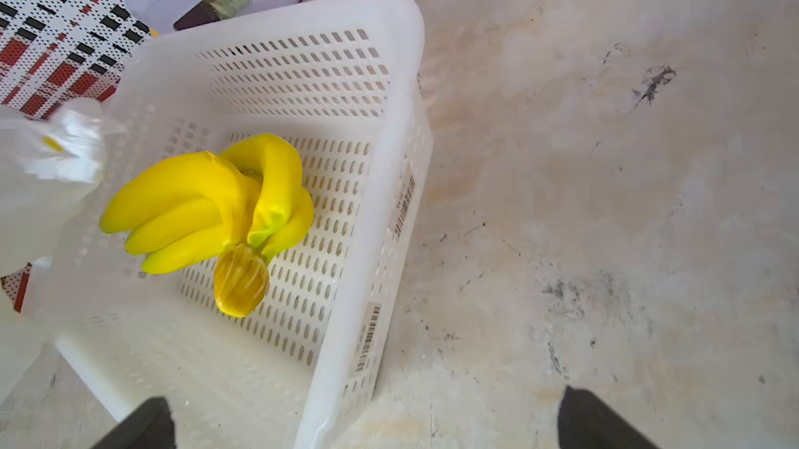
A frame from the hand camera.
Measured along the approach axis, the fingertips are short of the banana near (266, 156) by 0.228 m.
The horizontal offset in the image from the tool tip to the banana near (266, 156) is 0.078 m left.
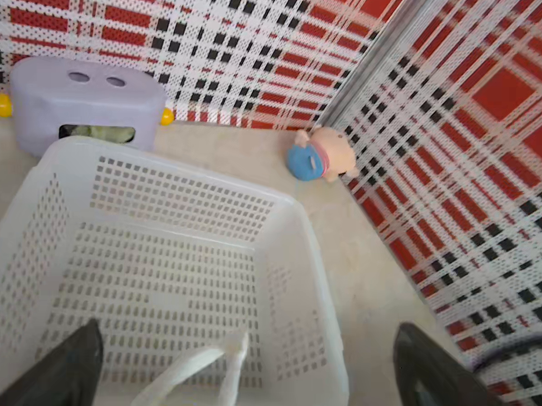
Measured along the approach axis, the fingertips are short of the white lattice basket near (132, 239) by 0.280 m.
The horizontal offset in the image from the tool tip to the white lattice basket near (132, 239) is 0.158 m left.
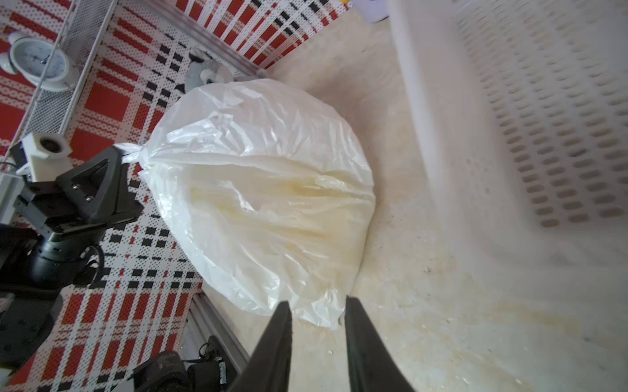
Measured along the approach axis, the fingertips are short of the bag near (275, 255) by 0.111 m.
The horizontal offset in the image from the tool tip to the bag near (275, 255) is 0.042 m left.
